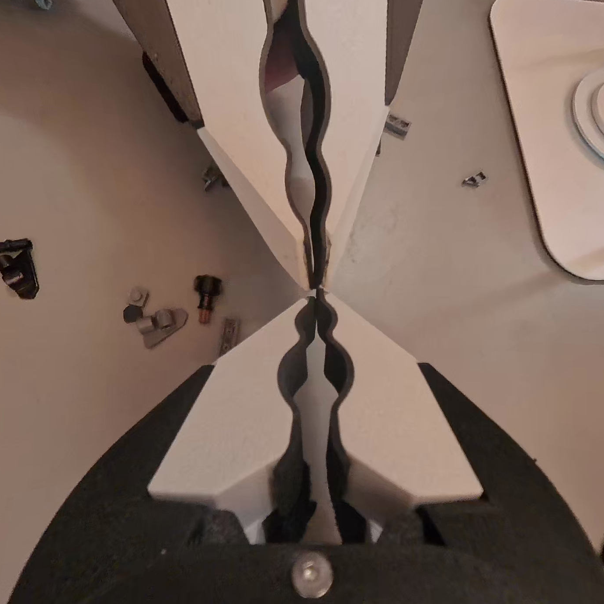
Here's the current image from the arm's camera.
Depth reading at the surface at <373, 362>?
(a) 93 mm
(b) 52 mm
a
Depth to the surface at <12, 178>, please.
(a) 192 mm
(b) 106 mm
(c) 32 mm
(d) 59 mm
a
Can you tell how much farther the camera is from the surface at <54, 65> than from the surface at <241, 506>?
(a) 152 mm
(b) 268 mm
a
